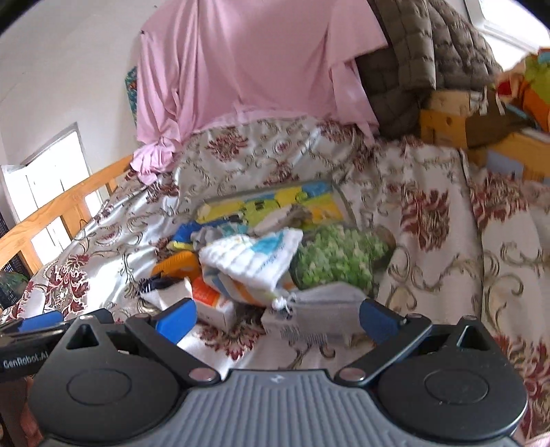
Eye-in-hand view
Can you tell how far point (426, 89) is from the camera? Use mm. around 547 mm
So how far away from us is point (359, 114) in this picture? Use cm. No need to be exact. around 78 cm
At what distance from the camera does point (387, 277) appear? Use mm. around 314 mm
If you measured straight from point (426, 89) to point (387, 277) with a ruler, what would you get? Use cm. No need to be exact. around 60 cm
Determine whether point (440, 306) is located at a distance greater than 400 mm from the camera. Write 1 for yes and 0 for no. 0
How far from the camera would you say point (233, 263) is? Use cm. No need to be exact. around 32 cm
